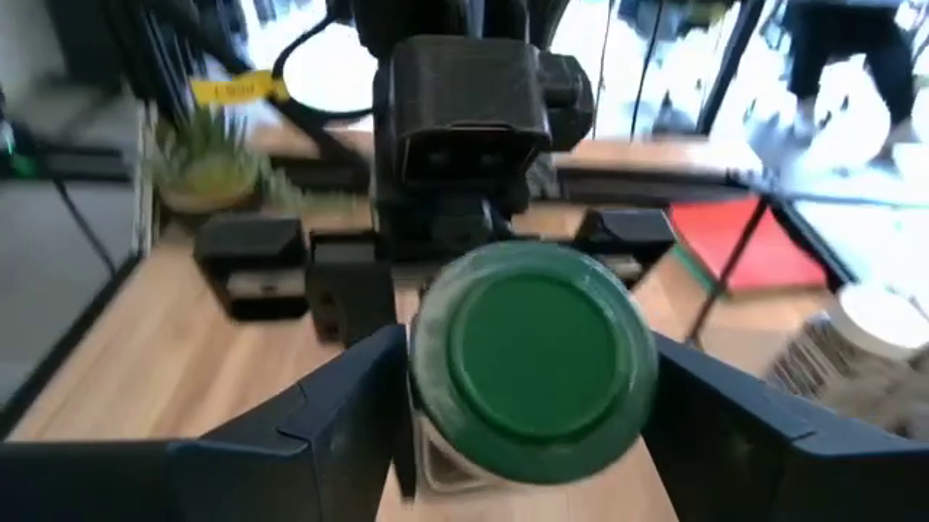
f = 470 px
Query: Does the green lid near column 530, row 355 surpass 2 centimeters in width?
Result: yes
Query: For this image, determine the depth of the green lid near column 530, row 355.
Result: 8 centimeters
